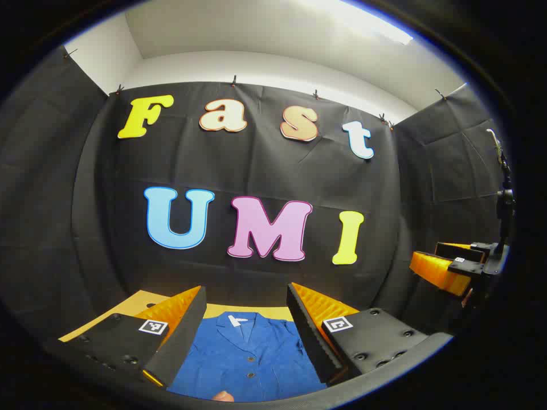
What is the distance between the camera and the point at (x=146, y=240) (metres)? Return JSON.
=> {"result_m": 0.702}
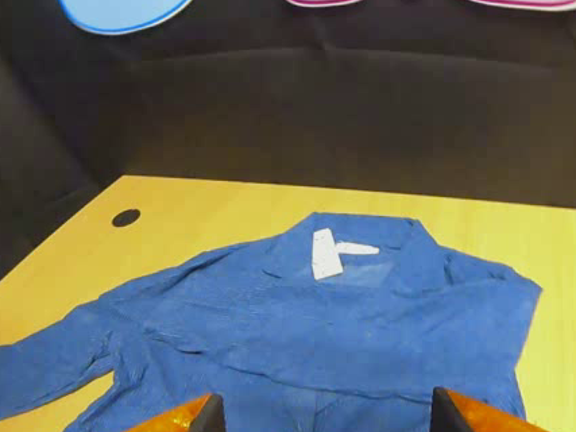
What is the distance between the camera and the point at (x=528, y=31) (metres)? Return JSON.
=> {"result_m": 0.392}
